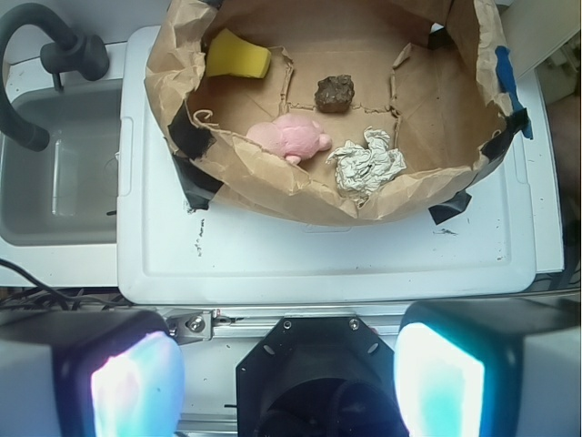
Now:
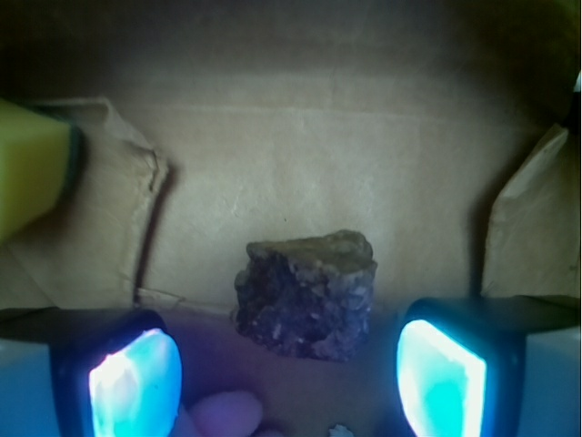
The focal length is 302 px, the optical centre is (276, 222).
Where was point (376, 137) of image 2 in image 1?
[355, 57]
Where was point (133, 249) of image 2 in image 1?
[283, 91]
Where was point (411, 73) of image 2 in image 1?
[366, 38]
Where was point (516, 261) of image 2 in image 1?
[407, 92]
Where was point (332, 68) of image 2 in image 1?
[340, 39]
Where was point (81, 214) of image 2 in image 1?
[268, 82]
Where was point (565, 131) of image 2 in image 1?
[409, 43]
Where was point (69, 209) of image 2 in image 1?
[264, 81]
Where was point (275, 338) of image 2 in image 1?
[326, 97]
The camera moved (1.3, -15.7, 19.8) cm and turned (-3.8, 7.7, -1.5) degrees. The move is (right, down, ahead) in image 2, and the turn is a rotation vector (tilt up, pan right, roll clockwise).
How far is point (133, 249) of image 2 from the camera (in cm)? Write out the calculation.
Match in image 1: (283, 91)
Lens distortion: small
With the camera's turn undone = (283, 91) rotated by (3.8, -7.7, 1.5) degrees = (246, 65)
Shift in y = 65 − 249 = -184 px
Pixels from centre = 65 − 222 = -157 px
Depth = (focal length × move down − pixels from centre × move ahead) ÷ shift = (302 × (-15.7) − (-157) × 19.8) ÷ (-184) = (-4741.4 − (-3108.6)) ÷ (-184) = -1632.8 ÷ (-184) = 8.9 cm
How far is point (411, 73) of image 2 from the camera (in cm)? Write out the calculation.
Match in image 1: (366, 38)
Lens distortion: too large to triangulate
Depth by eye ≈ 9.4 cm
